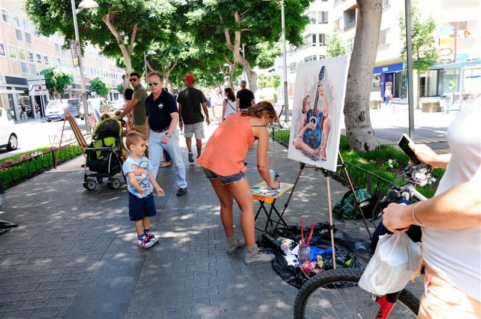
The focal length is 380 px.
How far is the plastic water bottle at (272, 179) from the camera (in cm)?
551.8
